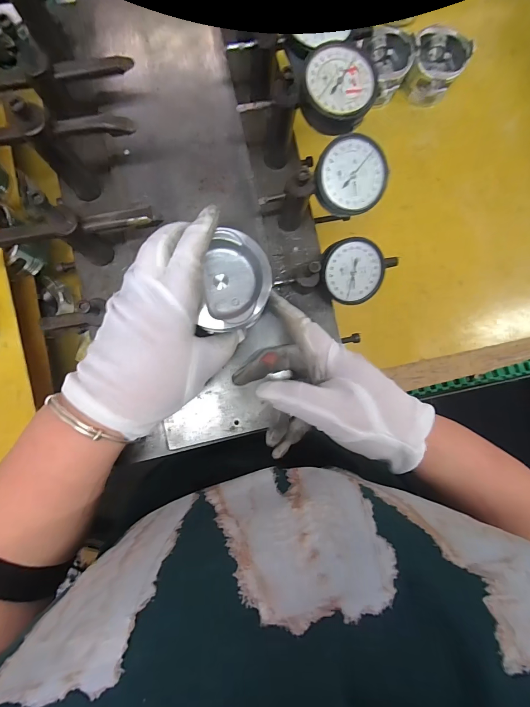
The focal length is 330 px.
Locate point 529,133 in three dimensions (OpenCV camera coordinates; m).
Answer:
(0.389, -0.324, 0.486)

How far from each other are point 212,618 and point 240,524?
0.040 m

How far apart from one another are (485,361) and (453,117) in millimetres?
355

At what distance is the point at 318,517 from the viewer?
0.496 feet

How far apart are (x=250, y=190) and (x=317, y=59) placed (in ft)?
0.331

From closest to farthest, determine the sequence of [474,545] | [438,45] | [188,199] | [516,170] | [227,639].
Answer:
[227,639] → [474,545] → [188,199] → [438,45] → [516,170]

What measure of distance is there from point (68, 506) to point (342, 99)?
328 mm

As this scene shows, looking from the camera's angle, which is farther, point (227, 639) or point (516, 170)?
point (516, 170)

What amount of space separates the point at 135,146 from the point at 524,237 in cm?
52.4

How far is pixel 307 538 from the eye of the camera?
141mm

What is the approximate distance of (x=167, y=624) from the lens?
118 millimetres

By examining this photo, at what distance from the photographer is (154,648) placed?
4.45 inches

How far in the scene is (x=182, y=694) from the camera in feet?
0.342

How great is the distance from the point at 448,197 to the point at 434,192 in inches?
0.77

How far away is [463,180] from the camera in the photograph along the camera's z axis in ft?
1.534

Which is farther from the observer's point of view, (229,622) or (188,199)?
(188,199)

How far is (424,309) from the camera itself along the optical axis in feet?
1.512

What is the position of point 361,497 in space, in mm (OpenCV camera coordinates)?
(49, 72, 167)

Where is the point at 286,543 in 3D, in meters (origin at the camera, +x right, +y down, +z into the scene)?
(0.009, 0.080, 0.139)

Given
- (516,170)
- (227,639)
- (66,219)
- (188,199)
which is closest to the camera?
(227,639)

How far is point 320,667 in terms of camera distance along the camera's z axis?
0.351 ft

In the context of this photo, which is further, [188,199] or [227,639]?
[188,199]

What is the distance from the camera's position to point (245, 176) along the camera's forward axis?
0.972 ft
